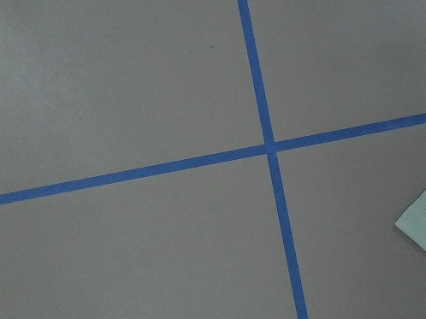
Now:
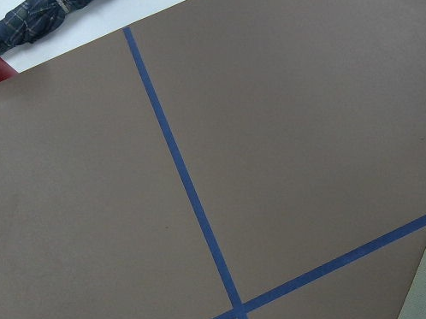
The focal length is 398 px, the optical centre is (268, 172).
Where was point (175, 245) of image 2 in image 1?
[218, 69]
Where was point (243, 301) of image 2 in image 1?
[275, 140]
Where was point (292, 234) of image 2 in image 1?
[341, 87]
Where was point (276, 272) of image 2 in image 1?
[316, 120]
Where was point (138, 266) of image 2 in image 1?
[175, 80]
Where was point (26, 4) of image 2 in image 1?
out of view
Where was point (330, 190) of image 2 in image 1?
[394, 52]
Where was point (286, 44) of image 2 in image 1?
out of view
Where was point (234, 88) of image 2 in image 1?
out of view
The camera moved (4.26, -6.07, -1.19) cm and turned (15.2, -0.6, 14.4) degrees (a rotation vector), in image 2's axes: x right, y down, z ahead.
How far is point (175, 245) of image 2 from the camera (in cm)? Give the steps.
In image 1: (218, 69)
Lens distortion: small
Without the rotation = (218, 69) rotated by (-15.2, 0.6, -14.4) degrees = (213, 190)
Disparity in y = 190 - 245 = -55 px
Pixels from centre = 190 - 172 = 18 px
Depth = (focal length · move down - pixels from centre · move ahead) / disparity = (398 · (-6.07) - 18 · (-1.19)) / (-55) = (-2415.86 - (-21.42)) / (-55) = -2394.44 / (-55) = 43.5 cm
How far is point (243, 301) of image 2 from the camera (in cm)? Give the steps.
In image 1: (275, 140)
Lens distortion: small
Without the rotation = (275, 140) rotated by (-15.2, 0.6, -14.4) degrees = (284, 244)
Disparity in y = 244 - 301 = -57 px
Pixels from centre = 244 - 172 = 72 px
Depth = (focal length · move down - pixels from centre · move ahead) / disparity = (398 · (-6.07) - 72 · (-1.19)) / (-57) = (-2415.86 - (-85.68)) / (-57) = -2330.18 / (-57) = 40.9 cm
